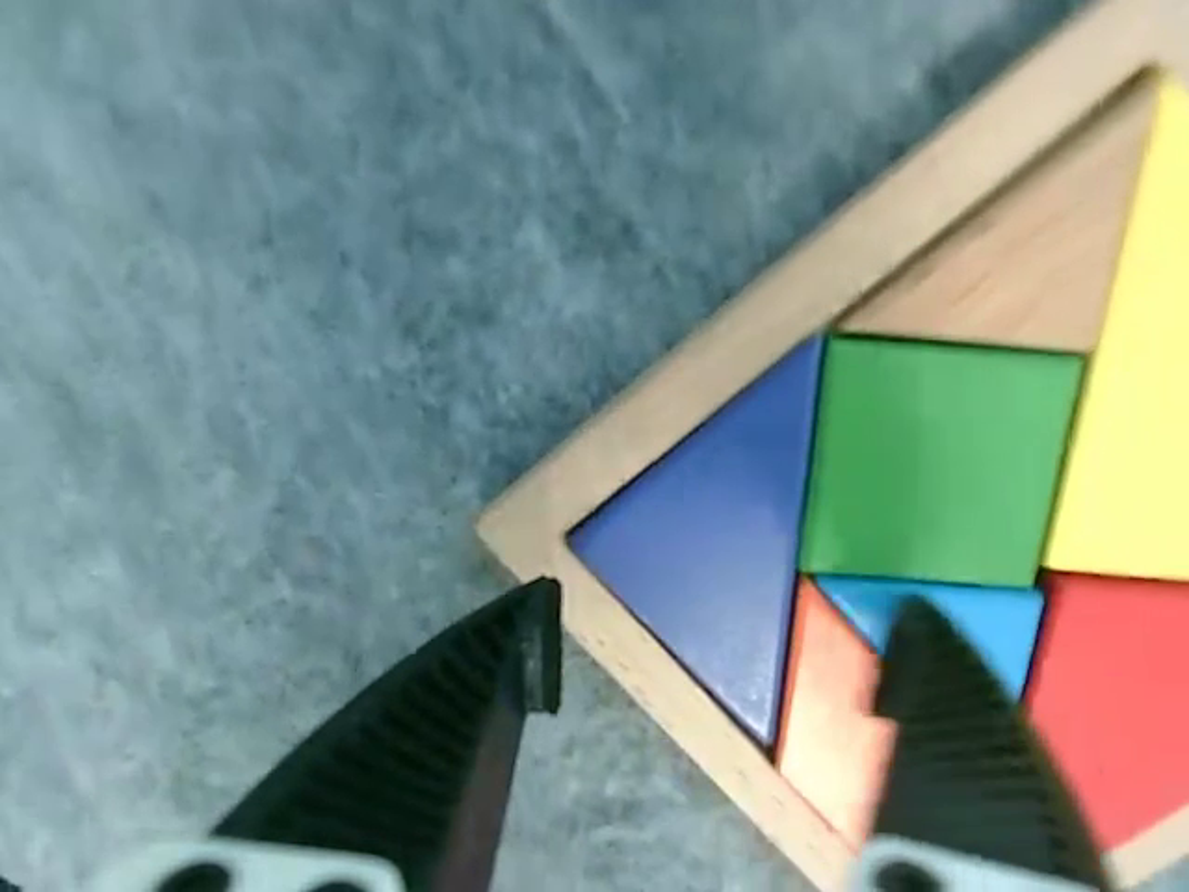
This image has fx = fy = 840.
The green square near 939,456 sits five inches from the camera.
